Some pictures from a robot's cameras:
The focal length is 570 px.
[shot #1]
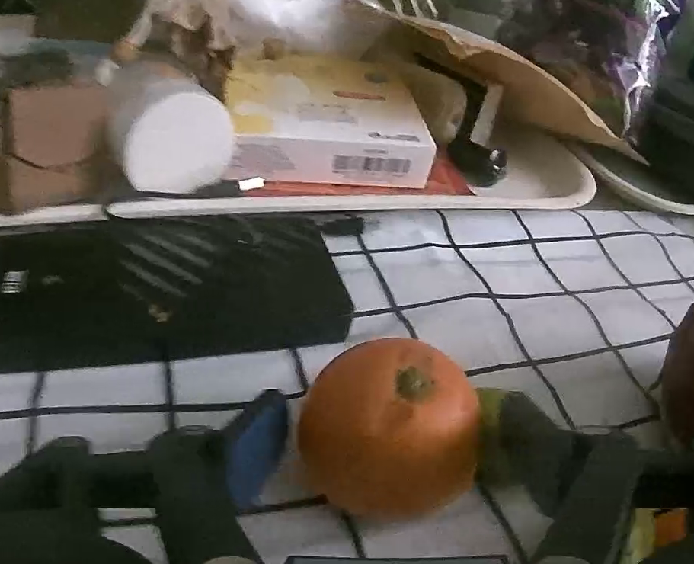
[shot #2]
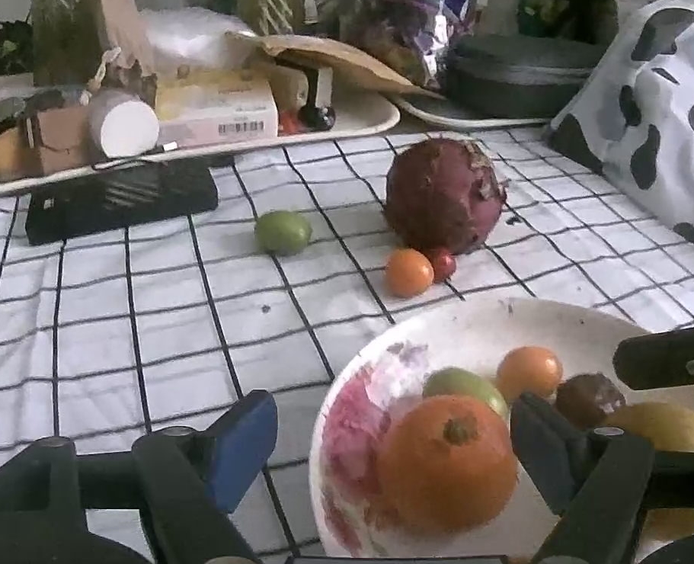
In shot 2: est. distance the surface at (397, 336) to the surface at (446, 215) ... 10.2 cm
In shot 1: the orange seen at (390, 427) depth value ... 13.2 cm
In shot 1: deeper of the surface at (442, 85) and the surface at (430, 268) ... the surface at (442, 85)
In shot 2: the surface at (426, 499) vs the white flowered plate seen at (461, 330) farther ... the white flowered plate seen at (461, 330)
